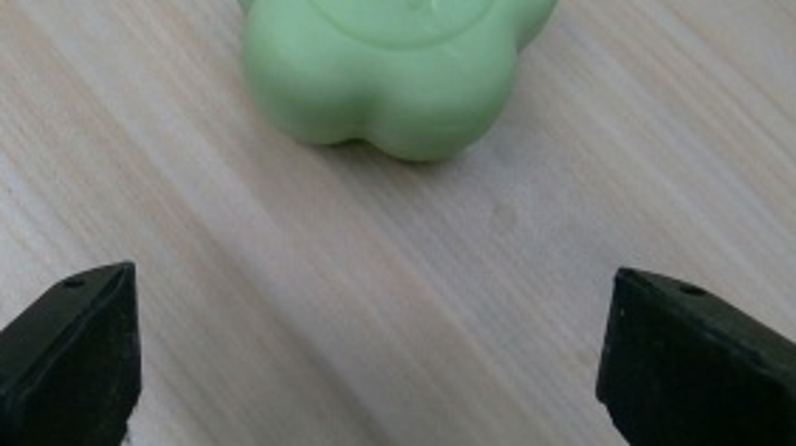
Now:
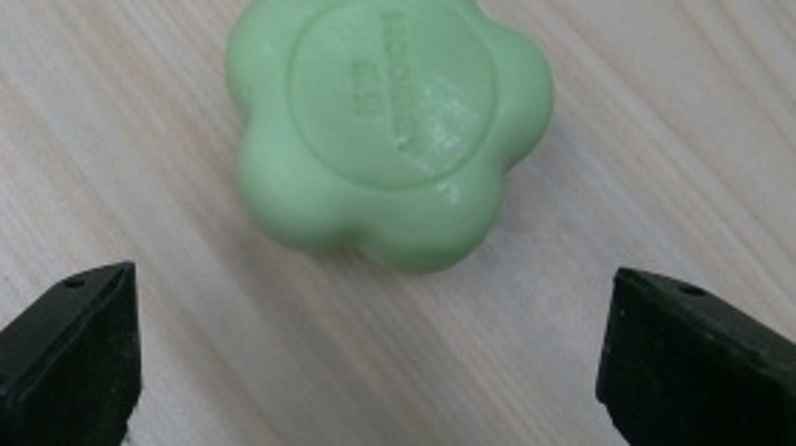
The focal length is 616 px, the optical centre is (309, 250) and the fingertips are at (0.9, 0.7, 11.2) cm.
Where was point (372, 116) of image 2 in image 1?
out of view
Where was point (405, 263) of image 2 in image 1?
[420, 135]
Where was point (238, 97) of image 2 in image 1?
out of view
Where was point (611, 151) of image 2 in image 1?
[622, 44]
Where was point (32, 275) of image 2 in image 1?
[49, 201]
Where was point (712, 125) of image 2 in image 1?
[725, 16]
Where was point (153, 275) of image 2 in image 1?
[162, 184]
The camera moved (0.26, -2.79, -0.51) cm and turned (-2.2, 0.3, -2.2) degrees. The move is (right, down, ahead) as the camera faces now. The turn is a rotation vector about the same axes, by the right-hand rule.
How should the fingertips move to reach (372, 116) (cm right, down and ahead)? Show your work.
Same point in image 1: out of view, so can't triangulate
Estimated depth ≈ 11.2 cm
Right of the camera = (x - centre x) * depth / focal length = (372 - 309) * 11.2 / 616 = 1.1 cm
Down from the camera = (y - centre y) * depth / focal length = (116 - 250) * 11.2 / 616 = -2.4 cm
From the fingertips = (right, down, depth) - fingertips = (1.1, -2.4, 11.2) - (0.9, 0.7, 11.2) = (0.2, -3.1, 0.0) cm
If I closed now, would that point be between the fingertips? no
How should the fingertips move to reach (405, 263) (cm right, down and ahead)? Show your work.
Same point in image 1: (420, 135)
Lens distortion: small
Corrected for the turn = (420, 135) rotated by (2.2, -0.3, 2.2) degrees = (422, 115)
Parallax in y = 115 - 263 = -148 px
Pixels from centre = 115 - 250 = -135 px
Depth = (focal length * move down - pixels from centre * move ahead) / parallax = (616 * (-2.79) - (-135) * (-0.51)) / (-148) = (-1718.64 - 68.85) / (-148) = -1787.49 / (-148) = 12.1 cm
Right of the camera = (x - centre x) * depth / focal length = (405 - 309) * 12.1 / 616 = 1.9 cm
Down from the camera = (y - centre y) * depth / focal length = (263 - 250) * 12.1 / 616 = 0.3 cm
From the fingertips = (right, down, depth) - fingertips = (1.9, 0.3, 12.1) - (0.9, 0.7, 11.2) = (1.0, -0.4, 0.9) cm
If I closed now, would that point be between the fingertips? maybe
